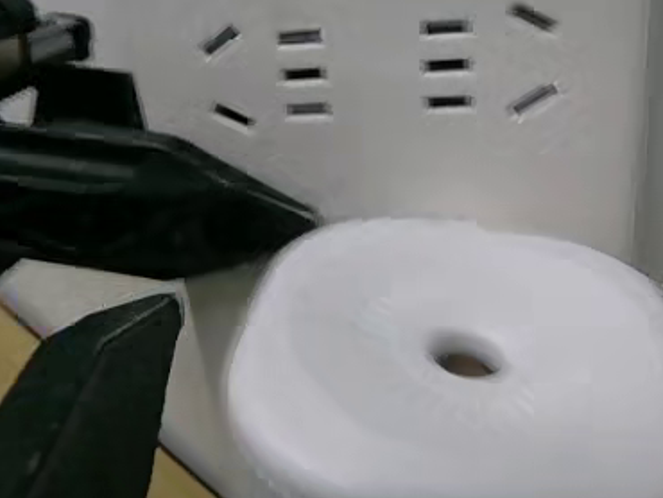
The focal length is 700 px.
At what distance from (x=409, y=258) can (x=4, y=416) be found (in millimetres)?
58

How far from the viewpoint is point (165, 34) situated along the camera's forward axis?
0.122m

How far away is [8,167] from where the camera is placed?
12.6cm

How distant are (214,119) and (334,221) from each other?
0.029 m

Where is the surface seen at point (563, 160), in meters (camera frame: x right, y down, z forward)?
(0.037, -0.014, 0.111)

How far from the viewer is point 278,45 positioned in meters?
0.117

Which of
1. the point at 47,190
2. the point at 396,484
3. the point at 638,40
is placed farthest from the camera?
the point at 47,190

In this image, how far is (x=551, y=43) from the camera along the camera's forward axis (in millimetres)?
103

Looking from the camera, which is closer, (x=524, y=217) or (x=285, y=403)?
(x=285, y=403)

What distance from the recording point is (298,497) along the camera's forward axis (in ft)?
0.230

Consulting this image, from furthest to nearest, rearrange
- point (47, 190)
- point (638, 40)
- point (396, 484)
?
point (47, 190) > point (638, 40) > point (396, 484)

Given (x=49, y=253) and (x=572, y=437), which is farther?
(x=49, y=253)

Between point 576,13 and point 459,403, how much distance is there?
60 millimetres

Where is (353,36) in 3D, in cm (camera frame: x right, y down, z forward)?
(0.4, -3.4, 11.3)

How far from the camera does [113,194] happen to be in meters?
0.122

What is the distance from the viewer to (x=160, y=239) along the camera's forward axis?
0.125m

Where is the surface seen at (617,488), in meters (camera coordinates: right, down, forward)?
(0.029, 0.024, 0.070)

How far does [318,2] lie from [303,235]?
0.040 metres

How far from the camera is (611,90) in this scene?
10.3 centimetres

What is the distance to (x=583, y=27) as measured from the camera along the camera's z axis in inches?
3.95

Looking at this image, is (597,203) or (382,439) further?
(597,203)

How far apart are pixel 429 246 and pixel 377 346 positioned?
26 millimetres
